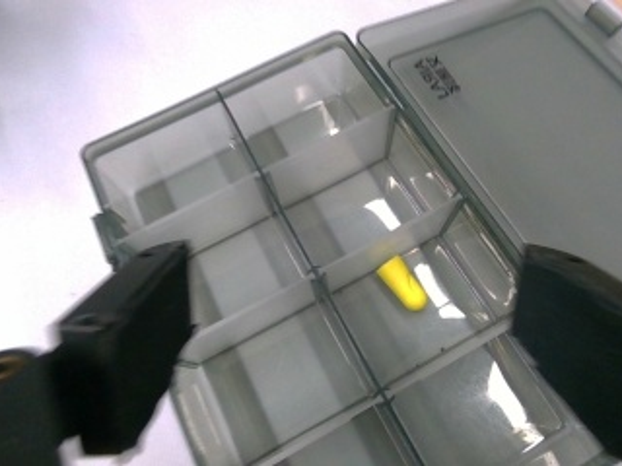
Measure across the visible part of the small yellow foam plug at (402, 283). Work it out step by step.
Physical span: about 2.4 cm
Edges: (386, 262), (422, 307)
Span in pixels = sqrt((422 - 386)^2 + (307 - 262)^2) = 58 px
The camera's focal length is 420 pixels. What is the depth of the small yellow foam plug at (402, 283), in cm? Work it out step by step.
Distance from the camera = focal length * physical span / span in pixels = 420 * 2.4 / 58 = 17.4 cm
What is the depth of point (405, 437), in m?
0.164
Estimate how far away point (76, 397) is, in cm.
6.3
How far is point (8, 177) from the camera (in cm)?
23.1
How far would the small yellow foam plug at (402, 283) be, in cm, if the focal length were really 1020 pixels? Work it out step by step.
Distance from the camera = focal length * physical span / span in pixels = 1020 * 2.4 / 58 = 42.2 cm
